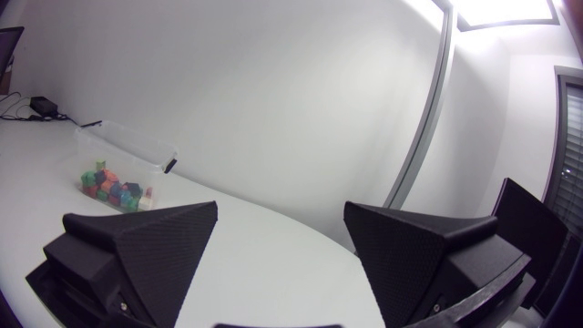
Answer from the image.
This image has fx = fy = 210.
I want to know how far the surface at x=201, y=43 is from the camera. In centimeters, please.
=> Somewhere near 68.3 centimeters.
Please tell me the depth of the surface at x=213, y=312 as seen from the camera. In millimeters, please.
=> The surface at x=213, y=312 sits about 290 millimeters away.
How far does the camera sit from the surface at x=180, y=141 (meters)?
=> Approximately 0.761 meters.
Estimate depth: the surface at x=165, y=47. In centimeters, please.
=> Depth: 66.4 centimeters.
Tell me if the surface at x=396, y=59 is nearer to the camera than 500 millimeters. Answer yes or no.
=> no
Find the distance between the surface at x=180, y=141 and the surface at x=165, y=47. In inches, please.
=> It comes to 15.8 inches.
